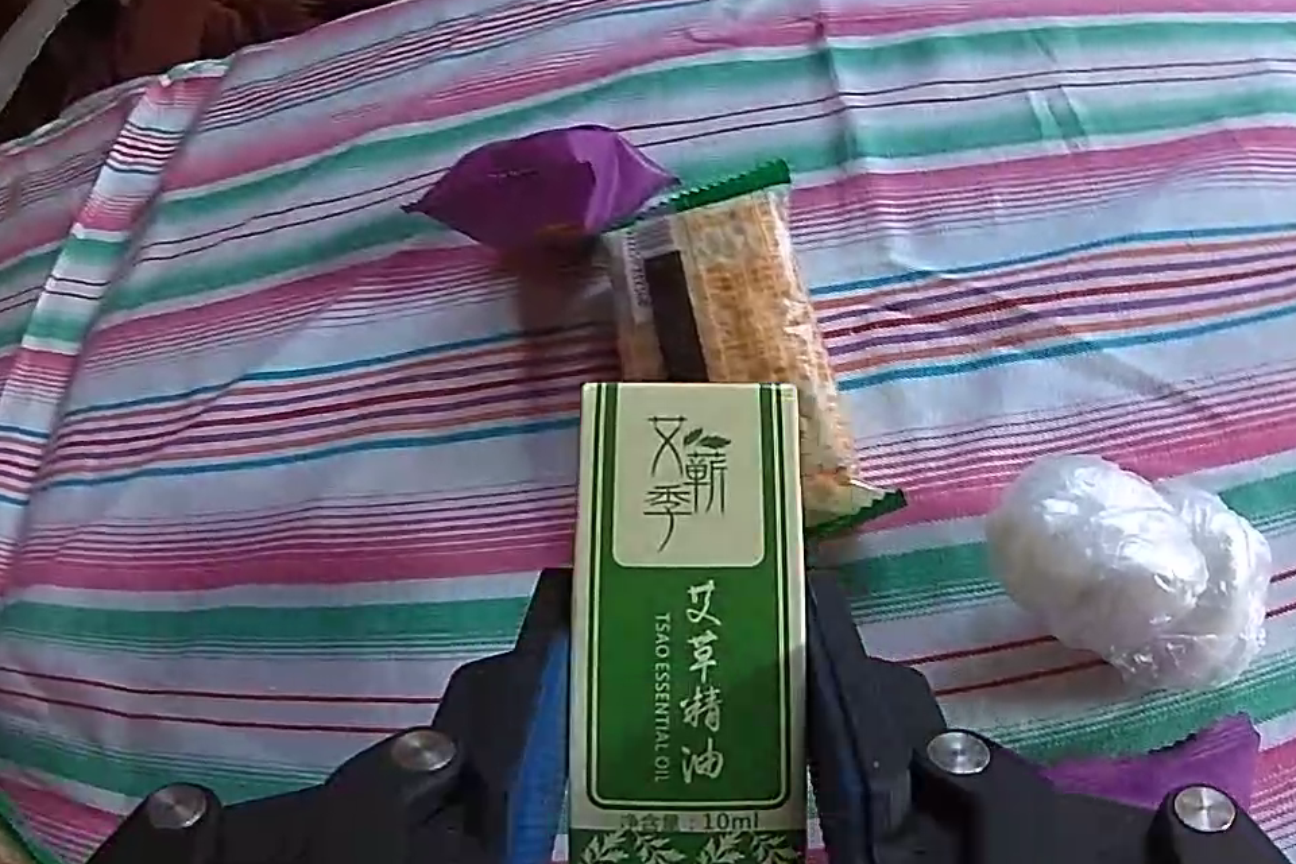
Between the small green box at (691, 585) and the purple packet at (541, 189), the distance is 13.7 centimeters.
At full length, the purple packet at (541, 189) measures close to 6.5 centimeters.
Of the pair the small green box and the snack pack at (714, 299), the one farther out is the snack pack.
